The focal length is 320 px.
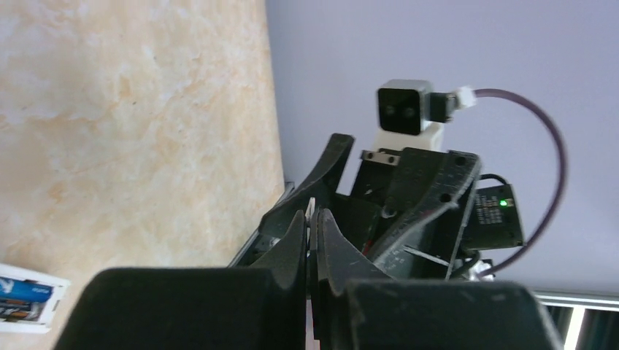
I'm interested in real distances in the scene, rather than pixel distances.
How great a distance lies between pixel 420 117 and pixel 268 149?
44.8 centimetres

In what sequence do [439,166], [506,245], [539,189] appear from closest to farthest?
1. [439,166]
2. [506,245]
3. [539,189]

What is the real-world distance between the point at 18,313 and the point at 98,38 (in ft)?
0.698

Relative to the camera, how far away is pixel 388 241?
0.569 ft

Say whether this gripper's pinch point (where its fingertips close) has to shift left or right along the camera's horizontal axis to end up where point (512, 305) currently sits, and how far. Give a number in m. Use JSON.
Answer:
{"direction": "right", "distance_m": 0.021}

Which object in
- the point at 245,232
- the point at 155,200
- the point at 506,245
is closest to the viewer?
the point at 506,245

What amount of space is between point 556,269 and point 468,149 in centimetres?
39.1

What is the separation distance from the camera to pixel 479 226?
0.900ft

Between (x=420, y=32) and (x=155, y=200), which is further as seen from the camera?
(x=420, y=32)

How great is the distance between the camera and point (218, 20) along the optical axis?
18.08 inches

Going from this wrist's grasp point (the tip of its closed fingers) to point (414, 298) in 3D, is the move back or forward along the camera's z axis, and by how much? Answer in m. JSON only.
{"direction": "back", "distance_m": 0.116}

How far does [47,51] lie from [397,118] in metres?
0.271

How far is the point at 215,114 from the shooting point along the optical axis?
45.3 cm

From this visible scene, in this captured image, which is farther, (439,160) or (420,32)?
(420,32)

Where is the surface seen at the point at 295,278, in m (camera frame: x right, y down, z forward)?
(-0.004, 0.025, 0.075)

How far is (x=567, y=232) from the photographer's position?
73.9 centimetres

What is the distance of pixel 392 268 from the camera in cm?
18.3

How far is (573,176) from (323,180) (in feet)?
2.374

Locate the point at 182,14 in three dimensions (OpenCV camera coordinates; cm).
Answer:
(-16.0, -19.3, 37.6)

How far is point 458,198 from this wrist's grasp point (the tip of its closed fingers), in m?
0.105

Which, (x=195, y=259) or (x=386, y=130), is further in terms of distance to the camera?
(x=195, y=259)

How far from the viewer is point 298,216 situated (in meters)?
0.140

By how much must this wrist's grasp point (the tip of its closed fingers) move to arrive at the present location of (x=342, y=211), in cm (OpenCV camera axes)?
(2.3, 1.0, 10.9)

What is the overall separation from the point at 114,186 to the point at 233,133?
0.804 feet

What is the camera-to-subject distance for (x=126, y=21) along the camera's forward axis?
0.963 ft

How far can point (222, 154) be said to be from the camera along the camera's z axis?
473 millimetres

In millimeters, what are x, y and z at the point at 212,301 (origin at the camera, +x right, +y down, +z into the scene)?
(-10, 13, 32)
